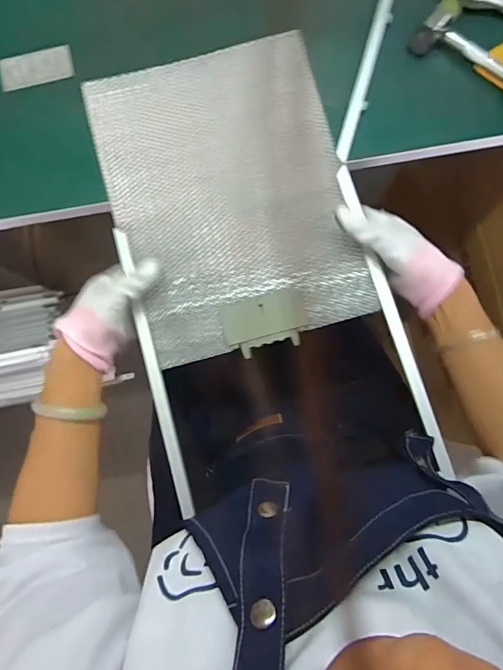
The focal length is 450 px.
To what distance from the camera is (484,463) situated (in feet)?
1.412

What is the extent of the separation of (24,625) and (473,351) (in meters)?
0.427

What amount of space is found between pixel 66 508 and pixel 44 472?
3.9 cm

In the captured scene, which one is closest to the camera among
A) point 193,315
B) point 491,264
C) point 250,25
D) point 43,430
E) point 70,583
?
point 70,583

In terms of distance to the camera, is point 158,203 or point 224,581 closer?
point 224,581

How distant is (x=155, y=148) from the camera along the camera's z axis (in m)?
0.494

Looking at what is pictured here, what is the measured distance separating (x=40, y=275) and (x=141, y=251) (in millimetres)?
761

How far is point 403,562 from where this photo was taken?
282 millimetres

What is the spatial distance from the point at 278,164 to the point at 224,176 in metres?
0.060

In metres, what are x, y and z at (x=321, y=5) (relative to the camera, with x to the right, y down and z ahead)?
(0.082, -0.387, 0.525)

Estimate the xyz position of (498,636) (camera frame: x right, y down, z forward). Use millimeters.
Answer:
(126, 153, 228)

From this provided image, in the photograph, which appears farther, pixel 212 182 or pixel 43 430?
pixel 212 182

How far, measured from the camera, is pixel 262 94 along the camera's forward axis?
0.490m

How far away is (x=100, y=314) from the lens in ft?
1.359

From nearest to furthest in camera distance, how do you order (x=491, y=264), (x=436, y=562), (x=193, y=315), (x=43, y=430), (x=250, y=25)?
(x=436, y=562) < (x=43, y=430) < (x=193, y=315) < (x=250, y=25) < (x=491, y=264)

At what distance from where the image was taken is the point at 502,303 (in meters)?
0.642

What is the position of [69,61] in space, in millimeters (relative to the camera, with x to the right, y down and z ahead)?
(-208, -312, 510)

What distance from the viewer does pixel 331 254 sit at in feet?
1.530

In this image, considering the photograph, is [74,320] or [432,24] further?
[432,24]

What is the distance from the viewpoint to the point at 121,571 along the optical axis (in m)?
0.364

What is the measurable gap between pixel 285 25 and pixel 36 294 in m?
0.494

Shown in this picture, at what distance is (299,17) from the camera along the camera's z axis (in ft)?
1.739

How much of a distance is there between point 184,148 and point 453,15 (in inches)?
12.80
